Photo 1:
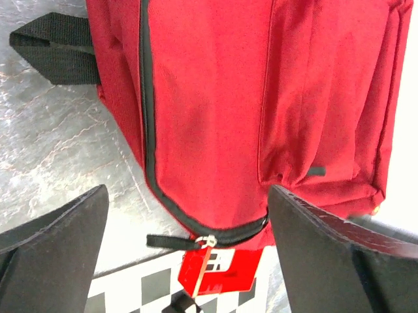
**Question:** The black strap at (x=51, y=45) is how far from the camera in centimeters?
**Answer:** About 20.1 cm.

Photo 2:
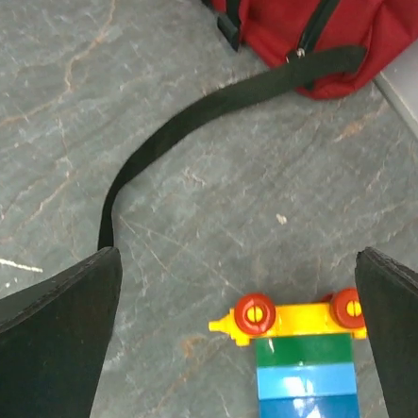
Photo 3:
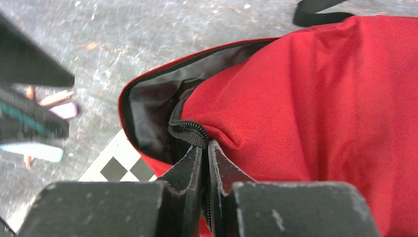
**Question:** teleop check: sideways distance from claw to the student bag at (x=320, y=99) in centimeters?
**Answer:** About 11.3 cm right.

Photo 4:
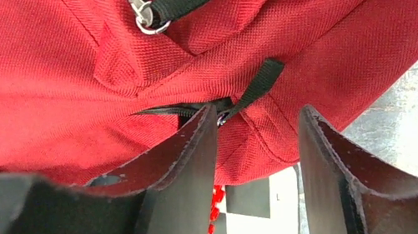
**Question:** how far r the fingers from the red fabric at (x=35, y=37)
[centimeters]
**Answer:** About 11.2 cm straight-line.

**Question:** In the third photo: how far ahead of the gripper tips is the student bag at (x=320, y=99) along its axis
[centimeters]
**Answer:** The student bag at (x=320, y=99) is 6.6 cm ahead.

